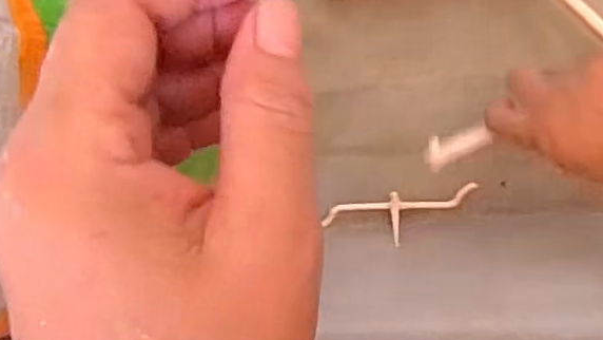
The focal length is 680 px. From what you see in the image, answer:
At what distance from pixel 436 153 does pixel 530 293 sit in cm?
12.4

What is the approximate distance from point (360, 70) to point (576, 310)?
0.308 m

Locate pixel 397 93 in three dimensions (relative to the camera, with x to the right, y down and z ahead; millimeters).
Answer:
(94, -74, 655)

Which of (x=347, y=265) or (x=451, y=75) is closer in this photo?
(x=347, y=265)

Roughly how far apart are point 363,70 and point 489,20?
0.124 m

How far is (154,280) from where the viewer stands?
0.439ft

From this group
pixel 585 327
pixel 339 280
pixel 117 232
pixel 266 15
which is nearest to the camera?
pixel 117 232

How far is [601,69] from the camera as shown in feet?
1.383

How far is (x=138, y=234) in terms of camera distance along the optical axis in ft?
0.447

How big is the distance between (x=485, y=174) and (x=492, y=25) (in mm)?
135

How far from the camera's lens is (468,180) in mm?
618

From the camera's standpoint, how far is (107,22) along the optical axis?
0.461 feet

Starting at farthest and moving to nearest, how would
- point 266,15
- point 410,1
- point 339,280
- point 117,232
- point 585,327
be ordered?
point 410,1, point 339,280, point 585,327, point 266,15, point 117,232

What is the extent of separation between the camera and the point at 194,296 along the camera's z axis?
0.135m

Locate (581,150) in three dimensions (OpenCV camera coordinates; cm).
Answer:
(17.8, -1.2, 42.3)

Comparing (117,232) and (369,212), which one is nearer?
(117,232)

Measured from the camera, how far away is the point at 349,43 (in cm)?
62.9

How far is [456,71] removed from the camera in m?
0.636

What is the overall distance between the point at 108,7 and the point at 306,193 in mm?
57

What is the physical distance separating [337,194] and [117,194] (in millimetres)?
569

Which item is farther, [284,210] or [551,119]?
[551,119]

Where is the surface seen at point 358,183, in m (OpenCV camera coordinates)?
(0.059, 0.014, 0.696)

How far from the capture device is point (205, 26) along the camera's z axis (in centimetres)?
17.6
